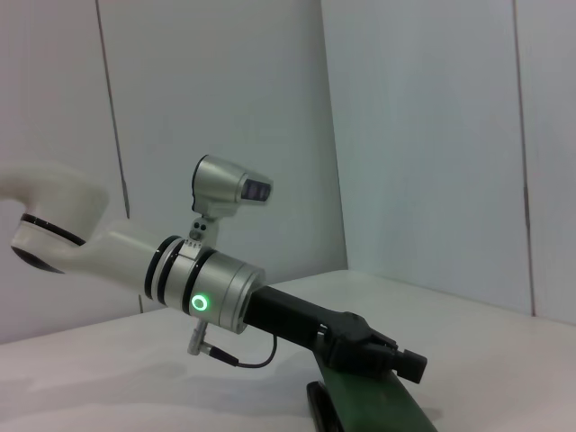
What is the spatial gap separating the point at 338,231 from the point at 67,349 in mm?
517

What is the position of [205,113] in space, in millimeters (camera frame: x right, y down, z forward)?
(-136, -160, 841)

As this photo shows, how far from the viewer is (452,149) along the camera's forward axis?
723 millimetres

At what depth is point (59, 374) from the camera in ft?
1.956

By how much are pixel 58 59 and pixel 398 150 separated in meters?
0.486

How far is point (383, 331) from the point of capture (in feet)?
2.171

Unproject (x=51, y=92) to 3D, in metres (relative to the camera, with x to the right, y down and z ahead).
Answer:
(-0.318, -0.165, 0.723)

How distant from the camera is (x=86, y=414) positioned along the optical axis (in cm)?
49.8

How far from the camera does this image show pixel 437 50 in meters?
0.710

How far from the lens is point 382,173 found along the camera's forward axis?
86.3 centimetres

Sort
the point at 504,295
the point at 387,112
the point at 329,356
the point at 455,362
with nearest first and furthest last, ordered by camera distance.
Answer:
the point at 329,356
the point at 455,362
the point at 504,295
the point at 387,112

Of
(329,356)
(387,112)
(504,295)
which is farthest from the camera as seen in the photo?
(387,112)

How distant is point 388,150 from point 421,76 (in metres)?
0.134

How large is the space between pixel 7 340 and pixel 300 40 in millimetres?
626

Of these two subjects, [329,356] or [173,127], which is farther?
[173,127]

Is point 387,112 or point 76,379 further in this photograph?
point 387,112

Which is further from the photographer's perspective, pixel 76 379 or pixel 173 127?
pixel 173 127

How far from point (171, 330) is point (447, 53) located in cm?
50.6

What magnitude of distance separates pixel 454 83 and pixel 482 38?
0.068m

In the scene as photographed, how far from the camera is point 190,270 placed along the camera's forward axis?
0.430 m

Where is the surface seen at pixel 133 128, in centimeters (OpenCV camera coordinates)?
(-23.0, -12.8, 78.5)

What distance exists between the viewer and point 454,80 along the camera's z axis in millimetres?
695

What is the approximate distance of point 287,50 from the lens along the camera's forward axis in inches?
35.48
